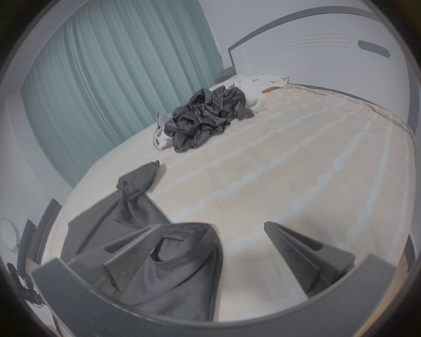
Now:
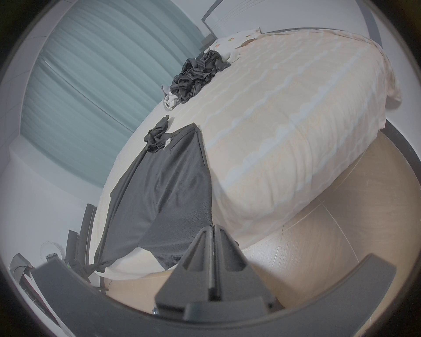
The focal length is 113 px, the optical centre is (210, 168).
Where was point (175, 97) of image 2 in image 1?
[169, 138]
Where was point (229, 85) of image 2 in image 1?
[260, 167]
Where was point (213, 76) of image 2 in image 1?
[228, 123]
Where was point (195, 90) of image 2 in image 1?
[199, 139]
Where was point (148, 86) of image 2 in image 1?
[151, 100]
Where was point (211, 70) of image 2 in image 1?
[227, 114]
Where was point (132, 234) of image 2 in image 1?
out of view
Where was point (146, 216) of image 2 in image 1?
out of view
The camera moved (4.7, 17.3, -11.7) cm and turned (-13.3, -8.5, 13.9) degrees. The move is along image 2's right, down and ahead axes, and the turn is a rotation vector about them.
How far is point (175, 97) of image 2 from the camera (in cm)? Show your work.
Match in image 1: (169, 138)
Lens distortion: too large to triangulate
Depth ≈ 45.2 cm
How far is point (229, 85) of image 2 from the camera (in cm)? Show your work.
Match in image 1: (260, 167)
Lens distortion: too large to triangulate
Depth ≈ 27.9 cm
